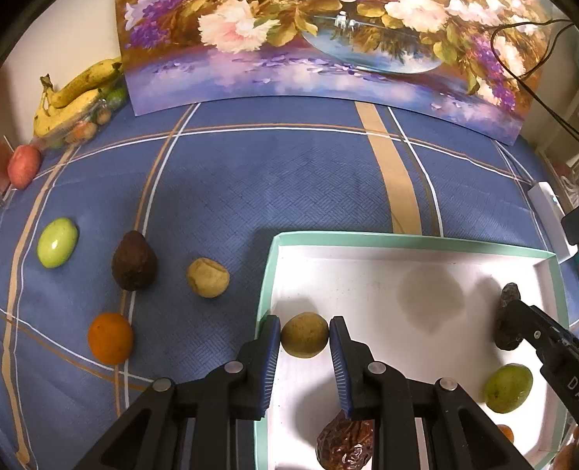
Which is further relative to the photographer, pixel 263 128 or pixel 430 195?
pixel 263 128

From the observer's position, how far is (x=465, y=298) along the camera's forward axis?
14.2cm

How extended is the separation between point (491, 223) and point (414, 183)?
96 mm

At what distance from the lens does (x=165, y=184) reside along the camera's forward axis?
0.605ft

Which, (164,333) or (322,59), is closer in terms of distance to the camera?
(164,333)

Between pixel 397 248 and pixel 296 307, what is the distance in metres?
0.075

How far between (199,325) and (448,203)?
8.60 inches

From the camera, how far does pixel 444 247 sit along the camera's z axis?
5.53 inches

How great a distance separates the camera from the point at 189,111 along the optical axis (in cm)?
24.3

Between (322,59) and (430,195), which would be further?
(322,59)

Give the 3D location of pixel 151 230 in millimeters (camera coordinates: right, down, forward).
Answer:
(-108, -5, 164)

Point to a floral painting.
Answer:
[329,44]

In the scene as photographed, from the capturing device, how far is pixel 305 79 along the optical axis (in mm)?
236

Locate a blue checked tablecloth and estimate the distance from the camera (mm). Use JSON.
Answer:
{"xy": [259, 180], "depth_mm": 183}

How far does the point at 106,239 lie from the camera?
0.532 ft

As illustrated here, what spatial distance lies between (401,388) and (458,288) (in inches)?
5.15

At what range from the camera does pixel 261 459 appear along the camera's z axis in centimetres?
7.8

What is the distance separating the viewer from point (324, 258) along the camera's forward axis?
0.498 ft

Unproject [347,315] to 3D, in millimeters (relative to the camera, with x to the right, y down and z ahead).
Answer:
(35, 49, 138)
